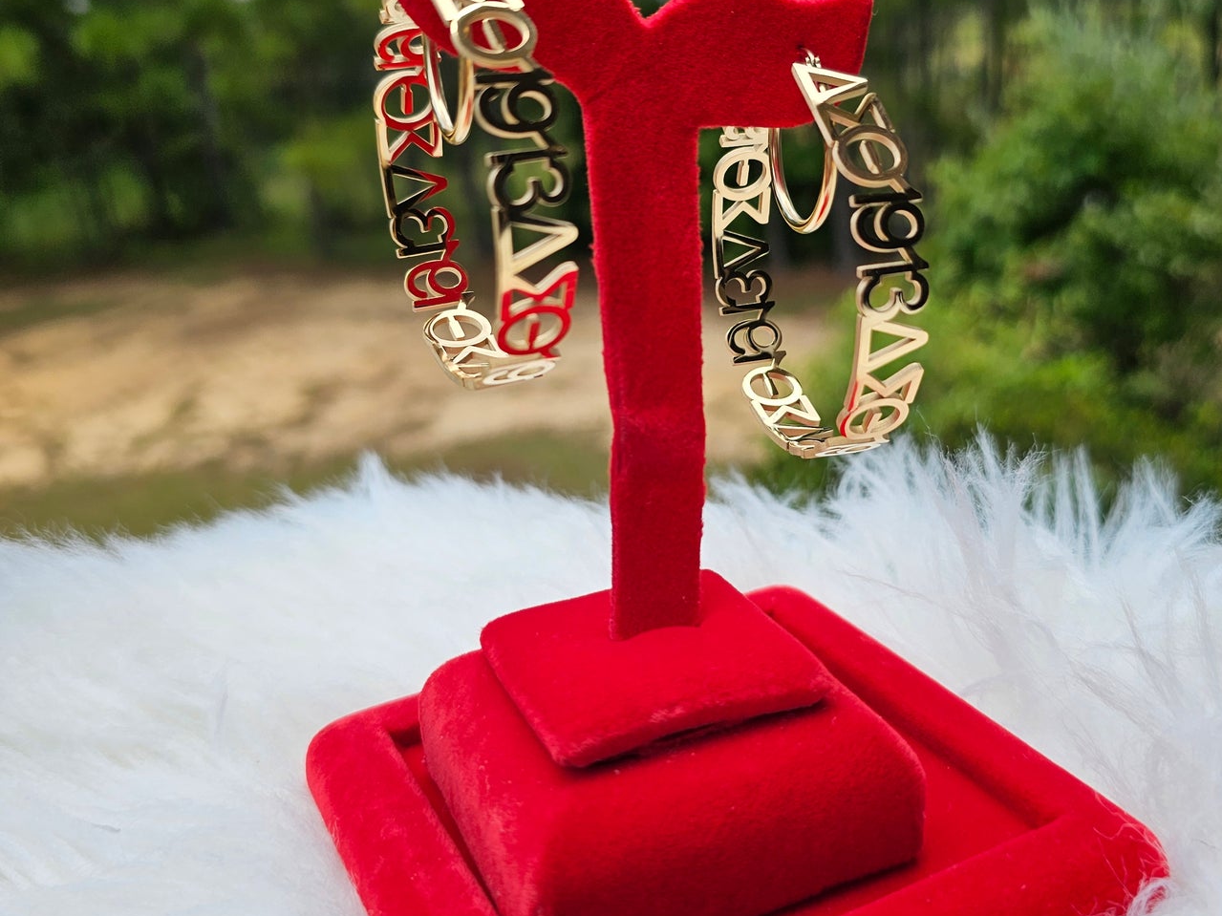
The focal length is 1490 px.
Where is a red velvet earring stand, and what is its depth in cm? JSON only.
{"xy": [676, 705], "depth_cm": 17.0}
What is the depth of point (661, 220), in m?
0.171
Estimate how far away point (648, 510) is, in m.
0.180
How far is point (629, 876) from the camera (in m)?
0.159
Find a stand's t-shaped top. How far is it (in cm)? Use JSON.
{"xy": [625, 168], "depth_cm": 16.8}
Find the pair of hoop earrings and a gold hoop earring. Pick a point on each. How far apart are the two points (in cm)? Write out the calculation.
Pair of hoop earrings: at (546, 236), depth ≈ 15.9 cm
Gold hoop earring: at (506, 174), depth ≈ 15.5 cm
Offset in the image plane ≈ 0.7 cm
Depth offset = 15.9 - 15.5 = 0.4 cm
Straight-line distance = √(offset in the image plane² + depth offset²) = √(0.7² + 0.4²) = 0.8 cm
